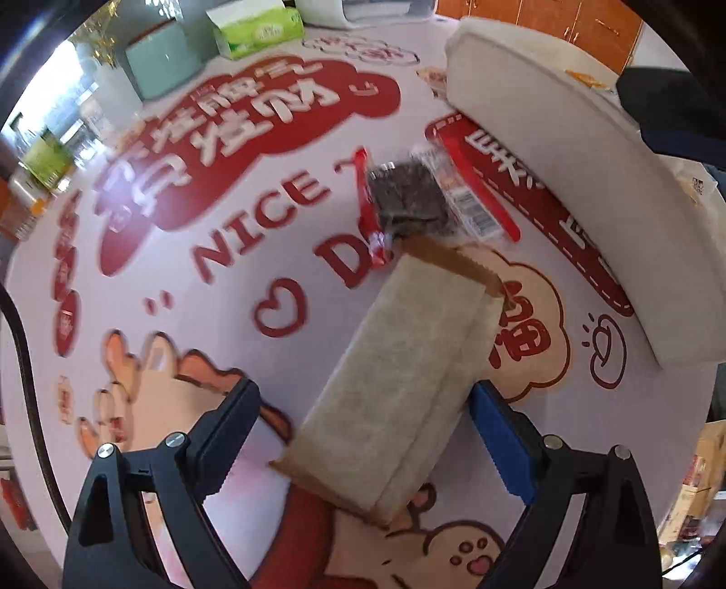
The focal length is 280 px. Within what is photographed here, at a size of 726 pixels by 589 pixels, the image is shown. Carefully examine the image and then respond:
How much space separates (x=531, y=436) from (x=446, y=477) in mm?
52

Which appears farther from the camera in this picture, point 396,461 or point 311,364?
point 311,364

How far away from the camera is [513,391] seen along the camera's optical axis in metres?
0.115

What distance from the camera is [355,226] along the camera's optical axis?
0.146 metres

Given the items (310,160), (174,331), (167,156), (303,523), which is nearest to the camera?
(303,523)

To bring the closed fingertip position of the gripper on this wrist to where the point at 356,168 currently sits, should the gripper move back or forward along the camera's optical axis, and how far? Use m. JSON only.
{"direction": "forward", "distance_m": 0.031}

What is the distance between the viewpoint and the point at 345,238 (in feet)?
0.473

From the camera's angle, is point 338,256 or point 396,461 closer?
point 396,461

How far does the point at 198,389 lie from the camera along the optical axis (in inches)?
4.70

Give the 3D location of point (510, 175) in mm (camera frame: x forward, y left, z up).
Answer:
(159, -105, 92)

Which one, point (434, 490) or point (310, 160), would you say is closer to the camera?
point (434, 490)

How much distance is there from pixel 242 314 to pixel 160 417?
0.252 ft

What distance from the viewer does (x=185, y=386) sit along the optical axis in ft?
0.394

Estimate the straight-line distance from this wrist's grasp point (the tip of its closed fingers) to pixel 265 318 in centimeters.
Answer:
5.5

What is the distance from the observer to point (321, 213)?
5.92 inches

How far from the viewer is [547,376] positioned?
116 millimetres

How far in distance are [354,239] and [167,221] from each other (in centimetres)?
13.8

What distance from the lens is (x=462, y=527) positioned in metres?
0.094

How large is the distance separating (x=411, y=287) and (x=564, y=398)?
0.101 metres

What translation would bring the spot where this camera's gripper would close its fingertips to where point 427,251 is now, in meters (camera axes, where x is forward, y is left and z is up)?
(0.001, -0.032, 0.062)

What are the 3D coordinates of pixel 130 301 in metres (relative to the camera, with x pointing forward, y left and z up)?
(0.138, 0.152, 0.004)

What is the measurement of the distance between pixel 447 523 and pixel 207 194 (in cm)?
24.1

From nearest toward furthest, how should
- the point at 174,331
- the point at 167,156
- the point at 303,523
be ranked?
the point at 303,523
the point at 174,331
the point at 167,156

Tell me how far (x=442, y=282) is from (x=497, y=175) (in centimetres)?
10.2

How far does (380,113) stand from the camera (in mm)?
185

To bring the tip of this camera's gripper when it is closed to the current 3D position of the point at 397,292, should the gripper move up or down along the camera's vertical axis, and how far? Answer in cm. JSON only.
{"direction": "up", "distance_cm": 4.1}

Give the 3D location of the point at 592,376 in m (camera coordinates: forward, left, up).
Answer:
(0.113, -0.131, -0.039)
